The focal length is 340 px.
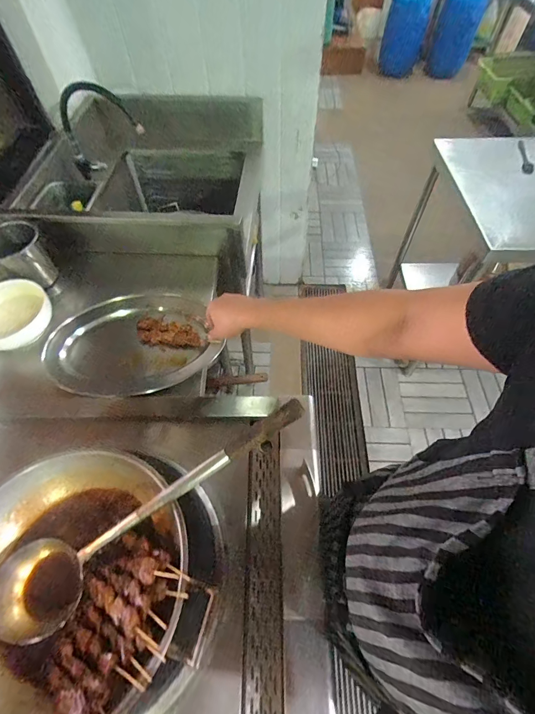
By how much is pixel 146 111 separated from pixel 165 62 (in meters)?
0.239

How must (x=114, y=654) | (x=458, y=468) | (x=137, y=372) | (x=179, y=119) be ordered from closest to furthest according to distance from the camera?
(x=458, y=468) < (x=114, y=654) < (x=137, y=372) < (x=179, y=119)

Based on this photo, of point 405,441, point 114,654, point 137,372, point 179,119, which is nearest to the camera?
point 114,654

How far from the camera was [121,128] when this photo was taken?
45.38 inches

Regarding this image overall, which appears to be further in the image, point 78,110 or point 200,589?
point 78,110

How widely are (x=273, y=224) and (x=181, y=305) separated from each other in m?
0.922

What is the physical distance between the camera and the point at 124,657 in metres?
0.417

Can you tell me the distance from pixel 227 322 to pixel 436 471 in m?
0.377

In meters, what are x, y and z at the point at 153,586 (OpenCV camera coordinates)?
(-0.154, 0.309, 0.461)

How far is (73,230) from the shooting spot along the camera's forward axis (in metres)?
0.877

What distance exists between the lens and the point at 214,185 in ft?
4.309

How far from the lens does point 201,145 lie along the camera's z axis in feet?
3.951

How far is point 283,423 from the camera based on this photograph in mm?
484

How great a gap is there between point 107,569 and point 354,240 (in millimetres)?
1961

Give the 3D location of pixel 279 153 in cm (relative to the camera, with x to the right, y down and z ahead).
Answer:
(4.5, -76.4, 128.4)

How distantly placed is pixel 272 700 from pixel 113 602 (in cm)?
26.8

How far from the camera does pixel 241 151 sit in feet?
3.987

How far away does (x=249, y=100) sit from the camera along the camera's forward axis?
3.649 feet

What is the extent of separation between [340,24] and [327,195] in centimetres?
84.1

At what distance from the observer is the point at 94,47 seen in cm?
105.0

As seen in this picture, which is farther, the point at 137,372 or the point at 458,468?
the point at 137,372

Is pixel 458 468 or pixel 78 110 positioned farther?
pixel 78 110

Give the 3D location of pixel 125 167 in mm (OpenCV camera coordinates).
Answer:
(-516, -689, 1243)
